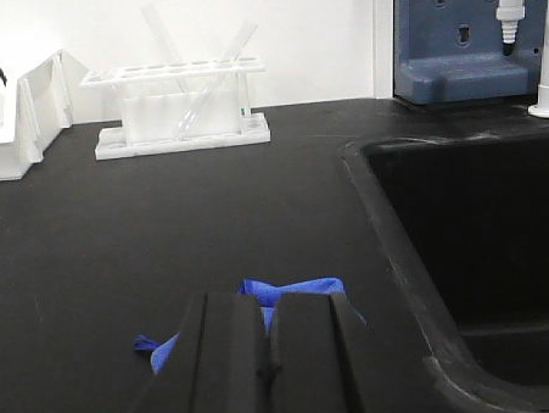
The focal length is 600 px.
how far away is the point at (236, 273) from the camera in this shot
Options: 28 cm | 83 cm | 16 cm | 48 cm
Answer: 48 cm
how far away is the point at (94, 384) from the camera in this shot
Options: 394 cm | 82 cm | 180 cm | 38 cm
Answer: 38 cm
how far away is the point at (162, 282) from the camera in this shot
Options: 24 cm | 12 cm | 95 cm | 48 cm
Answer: 48 cm
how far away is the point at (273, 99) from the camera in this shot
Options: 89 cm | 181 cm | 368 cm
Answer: 89 cm
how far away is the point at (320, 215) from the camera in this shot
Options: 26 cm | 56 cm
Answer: 56 cm
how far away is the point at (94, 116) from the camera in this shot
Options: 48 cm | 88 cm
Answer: 88 cm
